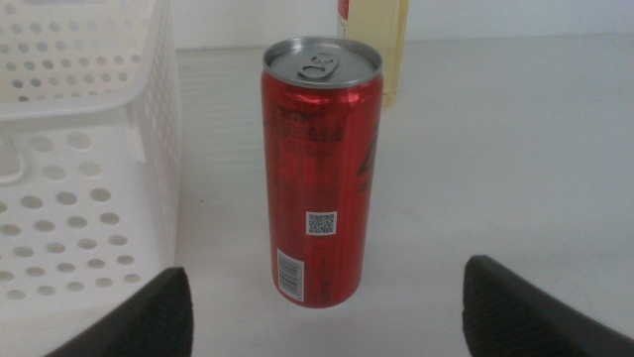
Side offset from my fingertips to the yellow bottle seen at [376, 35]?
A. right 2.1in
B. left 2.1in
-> A
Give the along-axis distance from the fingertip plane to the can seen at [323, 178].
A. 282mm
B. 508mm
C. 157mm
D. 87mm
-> D
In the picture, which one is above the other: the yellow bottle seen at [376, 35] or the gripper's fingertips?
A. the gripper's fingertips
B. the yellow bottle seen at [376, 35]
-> B
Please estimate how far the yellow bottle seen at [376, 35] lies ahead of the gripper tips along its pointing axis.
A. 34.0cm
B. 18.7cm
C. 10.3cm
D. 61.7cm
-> A
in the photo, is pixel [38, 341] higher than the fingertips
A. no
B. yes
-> A
